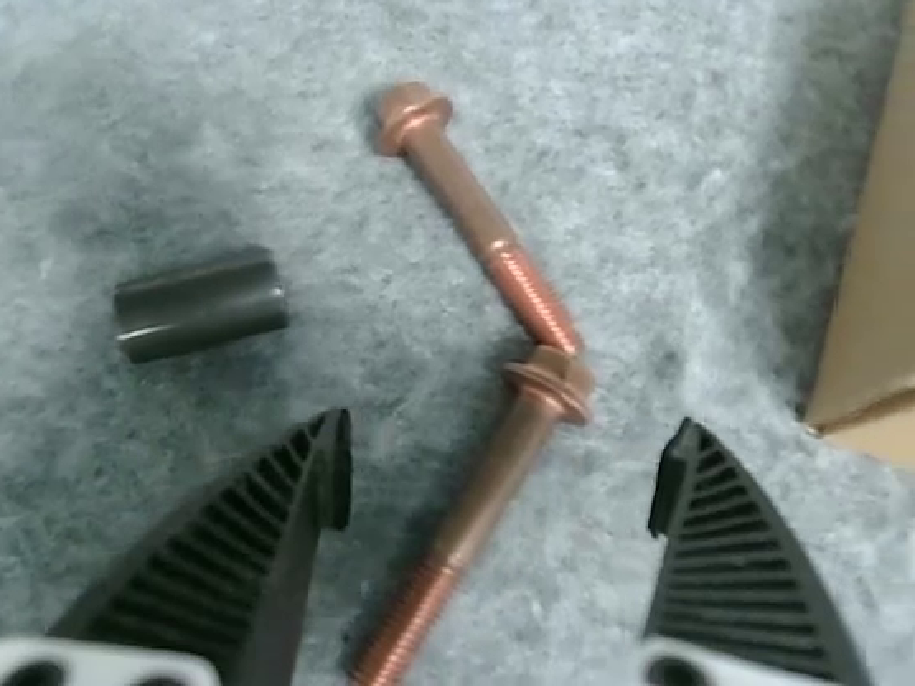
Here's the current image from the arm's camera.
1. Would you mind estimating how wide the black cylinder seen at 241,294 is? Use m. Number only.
0.017
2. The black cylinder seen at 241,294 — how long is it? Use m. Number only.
0.032
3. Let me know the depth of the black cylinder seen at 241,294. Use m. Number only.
0.150
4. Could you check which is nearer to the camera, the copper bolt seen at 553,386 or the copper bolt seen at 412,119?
copper bolt seen at 553,386
